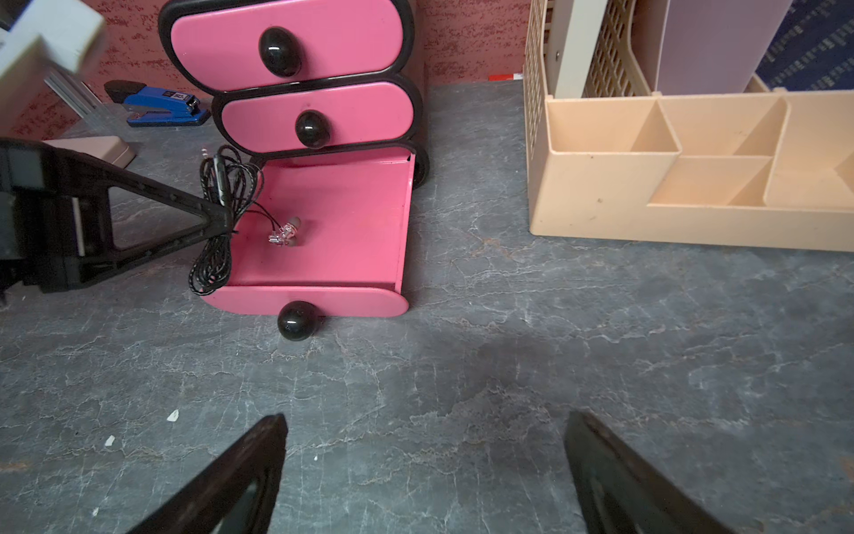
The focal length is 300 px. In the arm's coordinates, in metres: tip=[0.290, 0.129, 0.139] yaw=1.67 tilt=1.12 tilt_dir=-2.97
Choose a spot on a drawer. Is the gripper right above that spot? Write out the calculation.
Drawer: pixel (351, 36)
Going straight down, the gripper lands at: (450, 471)
Gap right in the picture ≈ -0.051 m
Gap up in the picture ≈ 0.243 m
Picture right, in the arm's axes = (cos(yaw), sin(yaw)) = (cos(1.67), sin(1.67)) = (-0.099, 0.995)
Picture up, in the arm's axes = (-sin(yaw), cos(yaw)) = (-0.995, -0.099)
Move = gap right × picture right + gap up × picture up = -0.051 × (-0.099, 0.995) + 0.243 × (-0.995, -0.099) = (-0.237, -0.075) m
New position = tip + move = (0.290, 0.129) + (-0.237, -0.075) = (0.053, 0.054) m
Length of the move = √((-0.237)² + (-0.075)²) = 0.249 m
Lined up (within 0.02 m)? 0.249 ≥ 0.02, so no
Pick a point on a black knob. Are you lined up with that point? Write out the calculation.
Black knob: pixel (280, 50)
Going straight down, the gripper lands at: (450, 471)
Gap right in the picture ≈ -0.098 m
Gap up in the picture ≈ 0.223 m
Picture right, in the arm's axes = (cos(yaw), sin(yaw)) = (cos(1.67), sin(1.67)) = (-0.099, 0.995)
Picture up, in the arm's axes = (-sin(yaw), cos(yaw)) = (-0.995, -0.099)
Move = gap right × picture right + gap up × picture up = -0.098 × (-0.099, 0.995) + 0.223 × (-0.995, -0.099) = (-0.212, -0.120) m
New position = tip + move = (0.290, 0.129) + (-0.212, -0.120) = (0.078, 0.009) m
Length of the move = √((-0.212)² + (-0.120)²) = 0.244 m
Lined up (within 0.02 m)? 0.244 ≥ 0.02, so no
